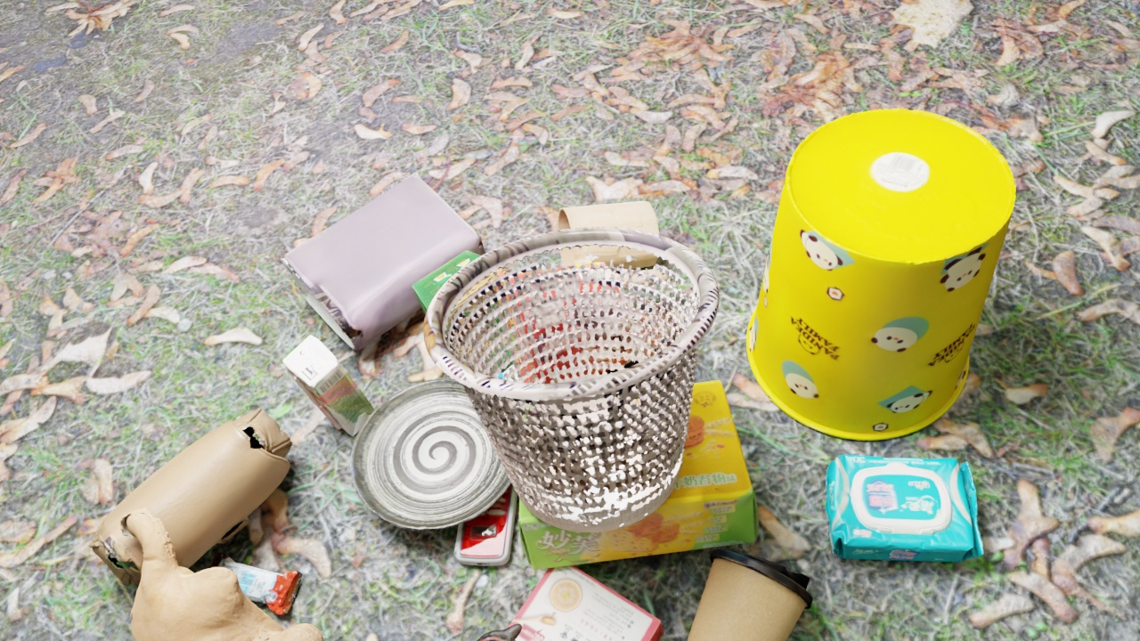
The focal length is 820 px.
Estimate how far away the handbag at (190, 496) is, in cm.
81.3
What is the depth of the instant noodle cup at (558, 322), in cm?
82.7
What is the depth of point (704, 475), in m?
0.743
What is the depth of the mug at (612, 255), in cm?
95.0
